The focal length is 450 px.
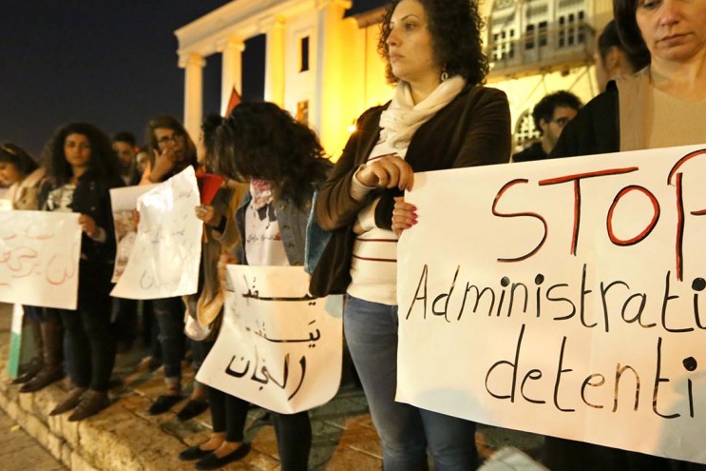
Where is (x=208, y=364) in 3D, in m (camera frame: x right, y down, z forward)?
(-0.64, 0.58, 2.15)

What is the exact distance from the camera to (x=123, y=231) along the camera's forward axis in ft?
10.1

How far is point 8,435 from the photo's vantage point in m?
3.40

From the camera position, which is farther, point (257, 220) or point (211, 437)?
point (211, 437)

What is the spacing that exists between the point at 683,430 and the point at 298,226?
1.48 meters

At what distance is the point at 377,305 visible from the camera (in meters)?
1.35

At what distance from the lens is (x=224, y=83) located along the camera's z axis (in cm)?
2032

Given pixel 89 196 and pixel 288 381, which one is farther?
pixel 89 196

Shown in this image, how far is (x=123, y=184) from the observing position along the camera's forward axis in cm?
337

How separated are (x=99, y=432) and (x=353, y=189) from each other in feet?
8.00

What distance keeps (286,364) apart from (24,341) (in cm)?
302

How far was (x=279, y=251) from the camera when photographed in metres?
1.99

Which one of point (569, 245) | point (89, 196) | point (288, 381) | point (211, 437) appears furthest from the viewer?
point (89, 196)

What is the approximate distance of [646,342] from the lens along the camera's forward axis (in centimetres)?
90

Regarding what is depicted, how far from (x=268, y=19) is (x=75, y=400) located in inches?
713

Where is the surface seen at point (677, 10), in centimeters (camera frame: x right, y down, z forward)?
(72, -50, 90)

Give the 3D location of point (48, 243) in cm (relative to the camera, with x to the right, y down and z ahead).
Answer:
(-197, 4, 321)

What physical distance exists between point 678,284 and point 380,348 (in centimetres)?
81

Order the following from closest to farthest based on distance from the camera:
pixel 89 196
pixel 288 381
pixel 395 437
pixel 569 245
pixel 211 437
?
pixel 569 245
pixel 395 437
pixel 288 381
pixel 211 437
pixel 89 196

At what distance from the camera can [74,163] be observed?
3.32m

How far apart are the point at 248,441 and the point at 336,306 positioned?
4.73 ft

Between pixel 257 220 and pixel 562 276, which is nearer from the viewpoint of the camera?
pixel 562 276

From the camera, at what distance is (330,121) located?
16200 millimetres
